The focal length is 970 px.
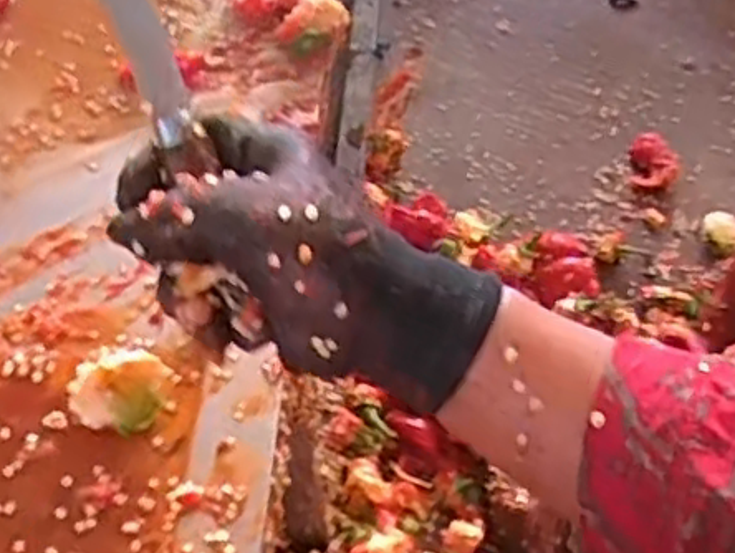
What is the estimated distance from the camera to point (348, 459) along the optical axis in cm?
86.1

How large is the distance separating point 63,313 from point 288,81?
0.203 m

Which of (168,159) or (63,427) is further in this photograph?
(63,427)

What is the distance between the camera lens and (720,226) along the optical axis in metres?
1.027

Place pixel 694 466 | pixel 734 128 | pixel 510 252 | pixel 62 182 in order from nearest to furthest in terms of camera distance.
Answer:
pixel 694 466 → pixel 62 182 → pixel 510 252 → pixel 734 128

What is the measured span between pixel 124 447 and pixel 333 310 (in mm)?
195

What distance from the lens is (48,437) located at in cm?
49.1

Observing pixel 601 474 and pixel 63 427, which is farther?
pixel 63 427

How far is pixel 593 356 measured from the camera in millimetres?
352

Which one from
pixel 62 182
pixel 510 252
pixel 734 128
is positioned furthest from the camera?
pixel 734 128

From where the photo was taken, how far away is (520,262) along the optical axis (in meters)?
0.973

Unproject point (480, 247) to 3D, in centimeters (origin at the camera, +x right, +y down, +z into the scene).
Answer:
(11.7, -3.0, 99.4)

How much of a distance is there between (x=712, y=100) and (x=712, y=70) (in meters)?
0.037

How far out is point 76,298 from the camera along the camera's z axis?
0.538m

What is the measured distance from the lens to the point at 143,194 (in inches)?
14.16

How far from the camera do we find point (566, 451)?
34.9 cm

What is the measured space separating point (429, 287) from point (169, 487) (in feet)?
0.654

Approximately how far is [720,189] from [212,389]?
748 millimetres

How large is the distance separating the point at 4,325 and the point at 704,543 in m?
0.372

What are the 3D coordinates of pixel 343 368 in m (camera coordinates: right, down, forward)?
(-0.009, 0.034, 0.364)

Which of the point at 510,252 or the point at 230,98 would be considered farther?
the point at 510,252

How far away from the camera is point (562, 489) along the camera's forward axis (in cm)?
35.7

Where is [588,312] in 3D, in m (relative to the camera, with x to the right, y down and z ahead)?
(0.219, 0.035, 0.953)
